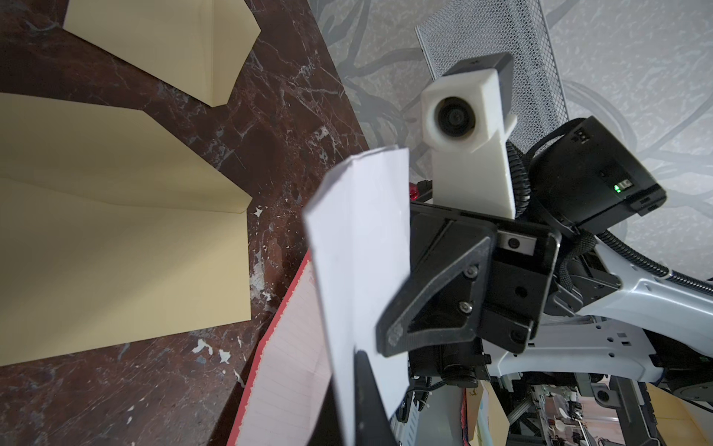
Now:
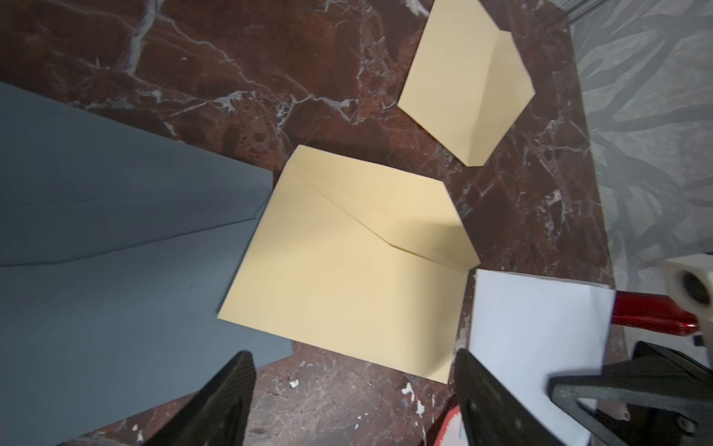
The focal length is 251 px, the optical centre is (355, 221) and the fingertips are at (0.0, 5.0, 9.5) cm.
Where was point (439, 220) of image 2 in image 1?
[169, 162]
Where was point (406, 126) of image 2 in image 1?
[93, 59]
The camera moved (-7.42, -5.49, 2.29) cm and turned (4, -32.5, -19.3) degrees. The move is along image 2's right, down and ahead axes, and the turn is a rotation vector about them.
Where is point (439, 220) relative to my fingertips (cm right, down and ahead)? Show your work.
In image 1: (169, 162)
Lens distortion: small
Corrected for the turn = (169, 162) rotated by (-4, 32.5, 19.3) degrees = (357, 164)
Disparity in x = 357 - 439 = -82 px
Pixels from centre = 357 - 355 = 2 px
Depth = (focal length × move right - pixels from centre × move ahead) / disparity = (251 × (-7.42) - 2 × 2.29) / (-82) = (-1862.42 - 4.58) / (-82) = -1867 / (-82) = 22.8 cm
Right of the camera = (x - centre x) × depth / focal length = (439 - 355) × 22.8 / 251 = 7.6 cm
Down from the camera = (y - centre y) × depth / focal length = (220 - 221) × 22.8 / 251 = -0.1 cm
Offset = (right, down, depth) - fingertips = (7.6, -0.1, 22.8) - (0.0, 5.0, 9.5) = (7.6, -5.1, 13.3) cm
Between the fingers? no
